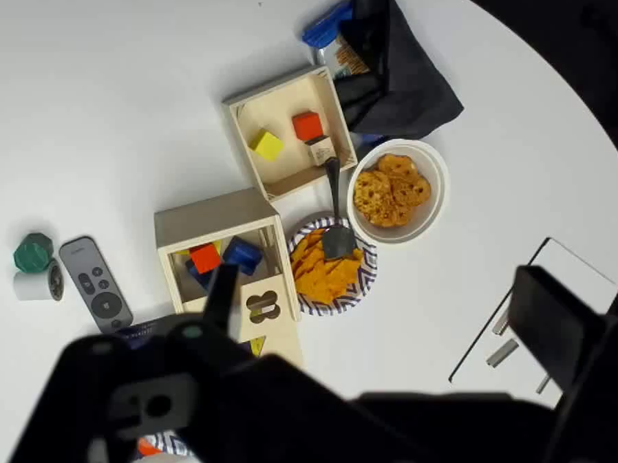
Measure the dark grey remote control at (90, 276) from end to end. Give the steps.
True span ≈ 13.7 cm
Opposite edges: (73, 241), (118, 329)
Span in pixels = √((118 − 73)² + (329 − 241)²) = 99 px
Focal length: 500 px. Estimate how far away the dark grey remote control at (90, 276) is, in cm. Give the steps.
Distance from the camera = focal length × true span ÷ span in pixels = 500 × 13.7 ÷ 99 = 69.2 cm
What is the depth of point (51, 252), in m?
0.637
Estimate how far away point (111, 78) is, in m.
0.606
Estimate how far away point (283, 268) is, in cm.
58.2
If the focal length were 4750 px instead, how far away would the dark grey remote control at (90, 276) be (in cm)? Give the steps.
Distance from the camera = focal length × true span ÷ span in pixels = 4750 × 13.7 ÷ 99 = 657.3 cm
